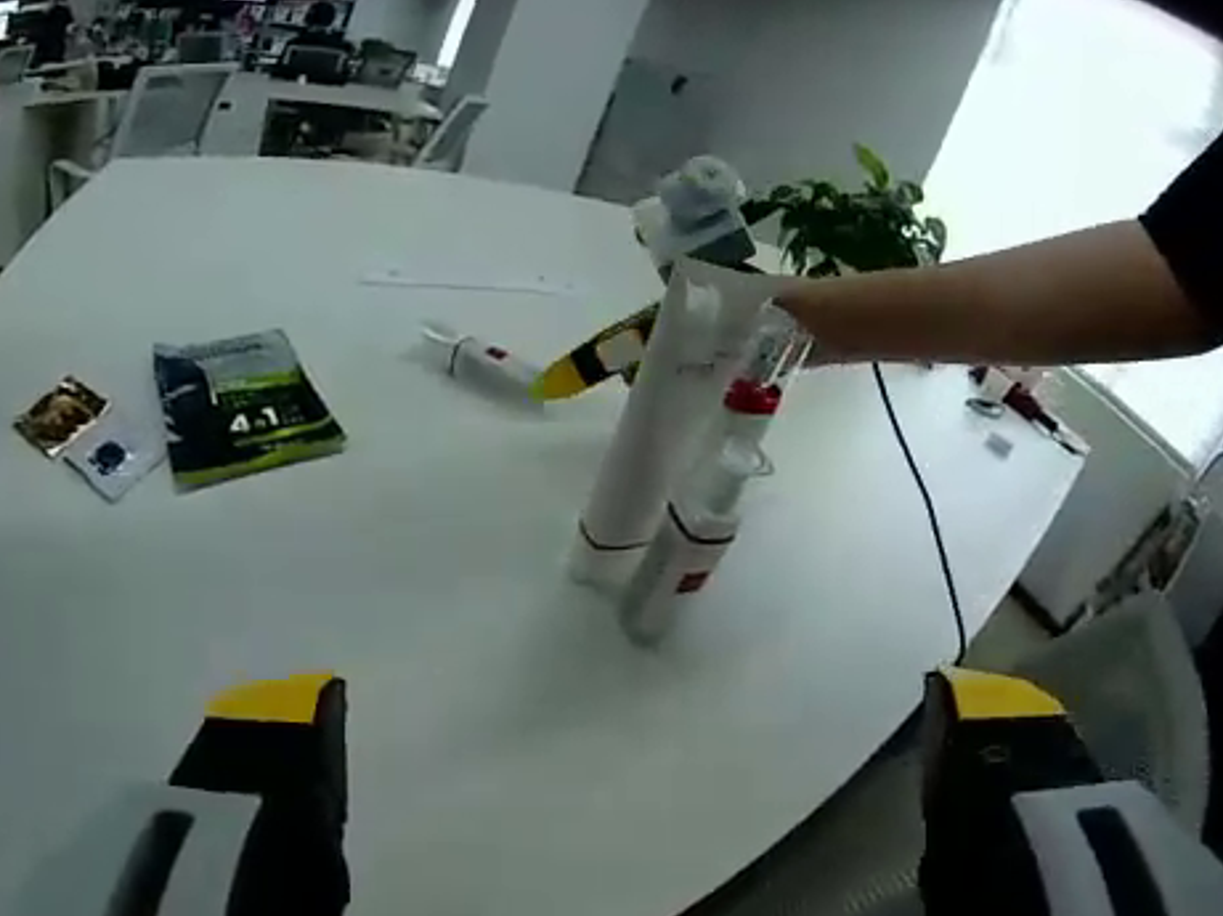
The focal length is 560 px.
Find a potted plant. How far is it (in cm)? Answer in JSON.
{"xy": [836, 232], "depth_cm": 97.3}
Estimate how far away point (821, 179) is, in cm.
258.7
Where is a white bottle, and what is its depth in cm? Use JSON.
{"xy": [701, 516], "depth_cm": 24.4}
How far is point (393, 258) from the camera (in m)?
0.590
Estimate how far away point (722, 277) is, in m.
0.227
